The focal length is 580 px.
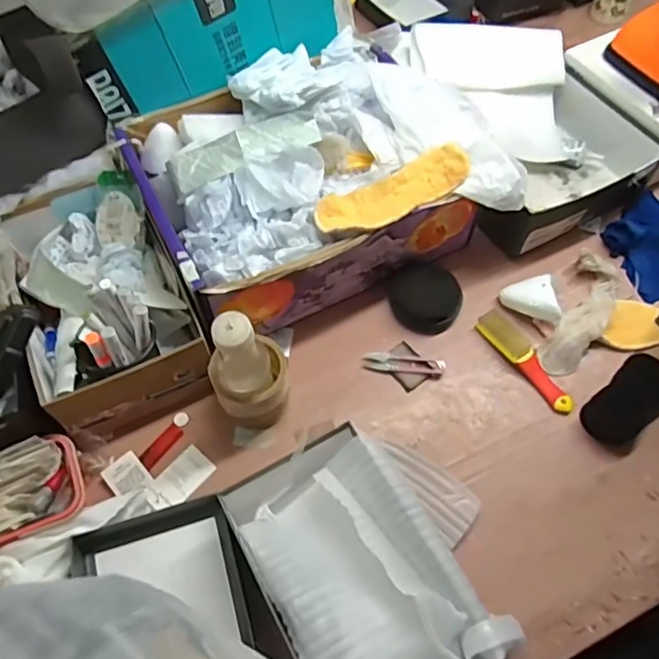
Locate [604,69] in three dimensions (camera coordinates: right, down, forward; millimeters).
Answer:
(405, -383, 871)

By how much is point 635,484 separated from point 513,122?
56.2 centimetres

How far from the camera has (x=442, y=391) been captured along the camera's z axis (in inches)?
28.92

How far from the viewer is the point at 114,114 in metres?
0.757

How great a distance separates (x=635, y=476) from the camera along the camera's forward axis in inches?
26.63

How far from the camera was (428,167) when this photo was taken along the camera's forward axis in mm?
713

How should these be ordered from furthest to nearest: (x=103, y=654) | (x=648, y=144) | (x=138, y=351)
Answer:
1. (x=648, y=144)
2. (x=138, y=351)
3. (x=103, y=654)

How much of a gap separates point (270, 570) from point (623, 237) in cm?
64.8

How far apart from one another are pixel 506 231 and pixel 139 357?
1.684 ft

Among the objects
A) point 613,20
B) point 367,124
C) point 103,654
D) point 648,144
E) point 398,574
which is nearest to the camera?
point 103,654

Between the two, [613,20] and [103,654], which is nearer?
[103,654]

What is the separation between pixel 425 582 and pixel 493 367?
0.983ft

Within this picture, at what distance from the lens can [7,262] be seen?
693 mm

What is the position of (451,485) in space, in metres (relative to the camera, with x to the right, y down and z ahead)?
(0.134, 0.171, 0.638)

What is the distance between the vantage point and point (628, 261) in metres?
0.826

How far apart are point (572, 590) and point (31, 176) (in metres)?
0.806

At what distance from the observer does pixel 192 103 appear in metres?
0.793

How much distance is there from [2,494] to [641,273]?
843mm

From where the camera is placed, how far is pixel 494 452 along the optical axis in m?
0.698

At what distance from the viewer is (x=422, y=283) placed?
0.776 metres

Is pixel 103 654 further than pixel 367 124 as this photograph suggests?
No

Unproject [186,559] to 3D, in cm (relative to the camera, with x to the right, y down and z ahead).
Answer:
(-16.8, 27.0, 68.0)

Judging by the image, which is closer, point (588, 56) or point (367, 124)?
point (367, 124)
